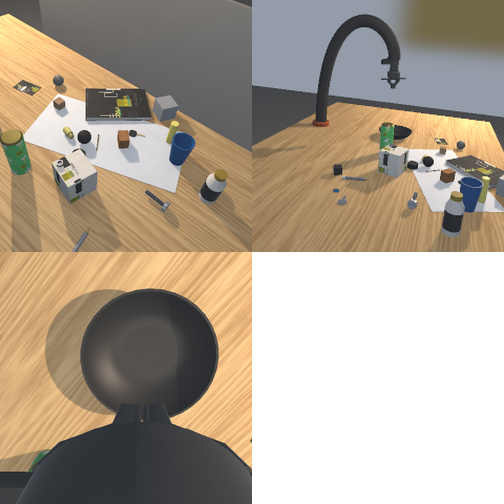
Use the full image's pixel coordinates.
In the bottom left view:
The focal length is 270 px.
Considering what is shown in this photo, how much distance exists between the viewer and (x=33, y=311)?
1.125 feet

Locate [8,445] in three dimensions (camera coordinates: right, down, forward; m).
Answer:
(-0.175, 0.099, 0.416)

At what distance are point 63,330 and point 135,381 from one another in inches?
4.63

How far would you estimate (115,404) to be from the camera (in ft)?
1.161

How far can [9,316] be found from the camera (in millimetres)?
346

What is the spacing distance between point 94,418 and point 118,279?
0.199 meters

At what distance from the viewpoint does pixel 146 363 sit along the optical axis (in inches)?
14.17

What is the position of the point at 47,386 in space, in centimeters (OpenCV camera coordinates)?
(-10.9, 1.2, 38.0)

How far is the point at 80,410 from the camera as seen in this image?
392 mm

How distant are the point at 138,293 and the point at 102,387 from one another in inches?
5.09

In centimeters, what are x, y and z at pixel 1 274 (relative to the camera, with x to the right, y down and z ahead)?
(-15.2, -12.6, 32.8)

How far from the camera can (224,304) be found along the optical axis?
0.332 meters

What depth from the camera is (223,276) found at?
0.320 meters

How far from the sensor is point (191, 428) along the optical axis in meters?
0.399

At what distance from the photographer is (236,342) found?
1.147ft
